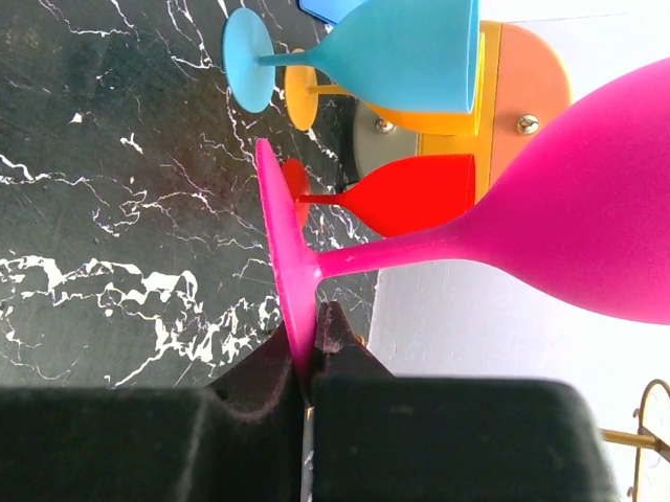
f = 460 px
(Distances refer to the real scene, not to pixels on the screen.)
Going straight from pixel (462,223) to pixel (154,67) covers 0.213 meters.
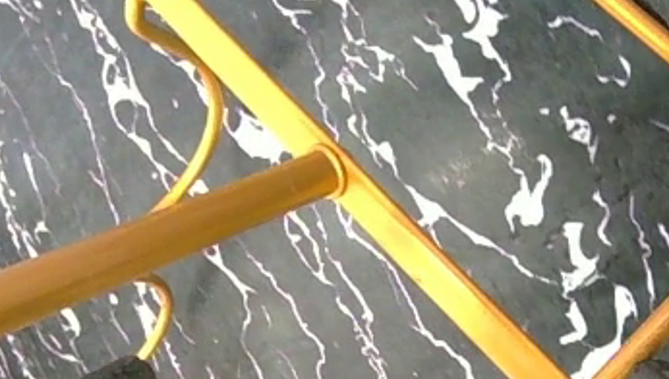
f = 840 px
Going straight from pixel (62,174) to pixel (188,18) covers 0.142 meters.
